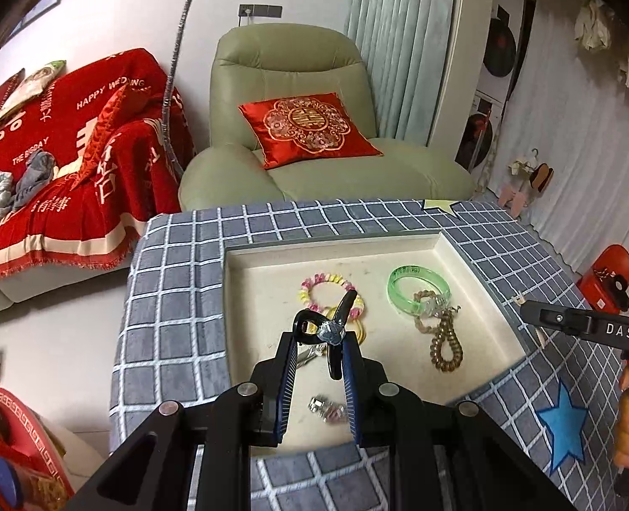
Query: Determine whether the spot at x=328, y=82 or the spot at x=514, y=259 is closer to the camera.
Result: The spot at x=514, y=259.
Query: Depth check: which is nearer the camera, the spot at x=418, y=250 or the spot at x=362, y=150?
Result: The spot at x=418, y=250.
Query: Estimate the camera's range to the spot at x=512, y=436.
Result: 156 mm.
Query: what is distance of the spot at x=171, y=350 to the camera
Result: 209 mm.
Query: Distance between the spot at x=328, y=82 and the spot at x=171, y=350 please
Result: 1226 mm.
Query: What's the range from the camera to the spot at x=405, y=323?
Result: 257 mm.
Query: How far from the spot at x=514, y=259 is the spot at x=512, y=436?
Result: 329 mm.
